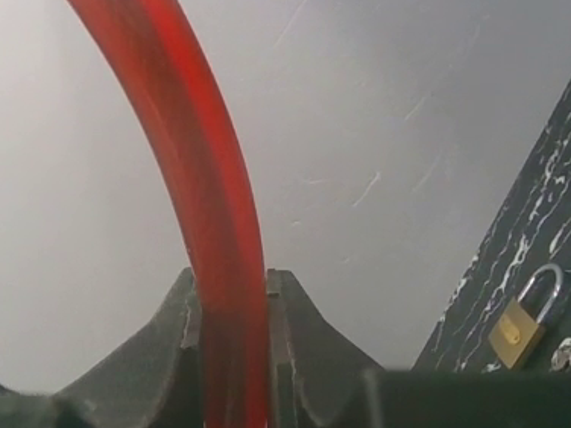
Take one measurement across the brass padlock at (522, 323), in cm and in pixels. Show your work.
Actual size ≈ 10.1 cm
Endpoints: (499, 358), (559, 268)
Size in the image = sqrt((559 - 499)^2 + (358 - 268)^2) = 108 px
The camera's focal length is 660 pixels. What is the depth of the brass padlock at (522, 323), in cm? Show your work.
Distance from the camera = focal length * actual size / size in the image = 660 * 10.1 / 108 = 61.7 cm
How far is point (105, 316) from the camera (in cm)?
87.2
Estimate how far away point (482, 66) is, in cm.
81.6
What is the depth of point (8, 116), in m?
0.823
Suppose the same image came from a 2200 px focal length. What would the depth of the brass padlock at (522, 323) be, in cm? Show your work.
Distance from the camera = focal length * actual size / size in the image = 2200 * 10.1 / 108 = 205.7 cm
